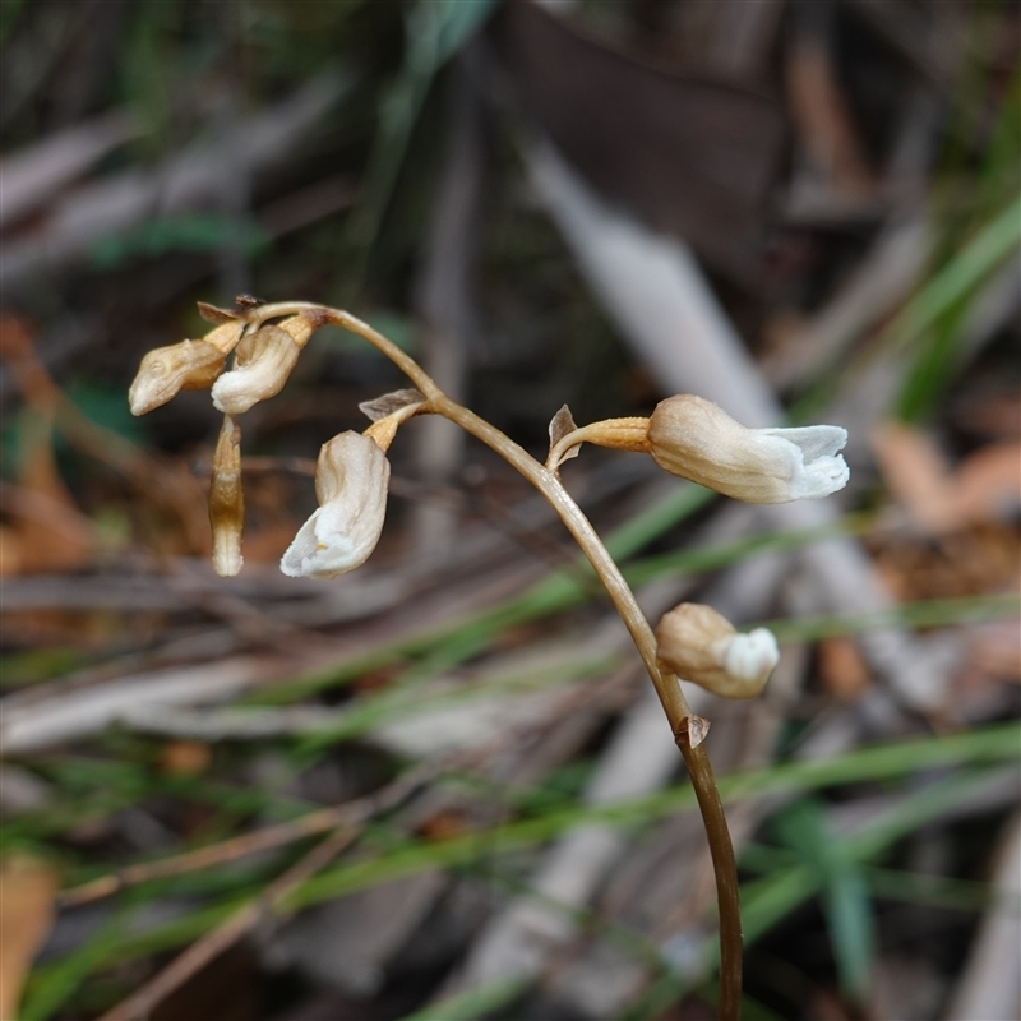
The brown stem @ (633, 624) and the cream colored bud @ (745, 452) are 18 mm apart.
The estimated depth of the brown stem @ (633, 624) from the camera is 135 mm.
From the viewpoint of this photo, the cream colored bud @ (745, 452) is 141 mm away.
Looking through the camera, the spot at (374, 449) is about 139 mm away.
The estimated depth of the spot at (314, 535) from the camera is 138 mm.
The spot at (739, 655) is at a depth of 129 mm.
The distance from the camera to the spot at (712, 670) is 129 mm.
